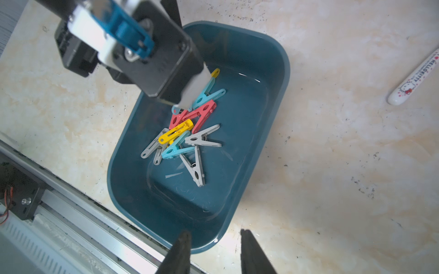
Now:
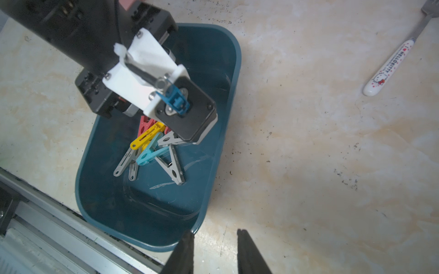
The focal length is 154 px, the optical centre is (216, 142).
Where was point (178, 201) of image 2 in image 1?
[195, 198]
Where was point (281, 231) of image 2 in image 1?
[295, 233]
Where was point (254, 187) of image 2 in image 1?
[270, 189]
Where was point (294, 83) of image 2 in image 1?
[315, 88]
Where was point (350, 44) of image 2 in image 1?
[377, 49]
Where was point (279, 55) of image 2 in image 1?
[302, 57]
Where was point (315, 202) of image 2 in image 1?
[331, 207]
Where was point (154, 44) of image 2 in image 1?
moved
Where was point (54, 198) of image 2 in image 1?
[77, 188]
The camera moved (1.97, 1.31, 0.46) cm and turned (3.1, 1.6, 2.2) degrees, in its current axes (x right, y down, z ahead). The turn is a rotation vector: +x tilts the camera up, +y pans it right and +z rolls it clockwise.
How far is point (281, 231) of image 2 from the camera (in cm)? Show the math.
In image 1: (295, 233)
Lens distortion: small, but non-square pixels can throw off triangulation
Depth ≈ 18.2 cm
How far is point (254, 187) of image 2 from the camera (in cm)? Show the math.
In image 1: (270, 189)
Lens distortion: small
Without the rotation = (270, 189) rotated by (-3.1, -1.6, -2.2) degrees = (268, 196)
Disparity in x = 268 − 254 = 14 px
Pixels from centre = 268 − 216 = 52 px
Depth = (focal length × move right − pixels from centre × move ahead) / disparity = (154 × 1.97 − 52 × 0.46) / 14 = (303.38 − 23.92) / 14 = 279.46 / 14 = 20.0 cm
